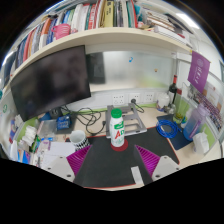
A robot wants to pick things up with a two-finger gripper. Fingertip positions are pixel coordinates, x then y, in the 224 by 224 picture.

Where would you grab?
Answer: [[107, 119], [125, 119]]

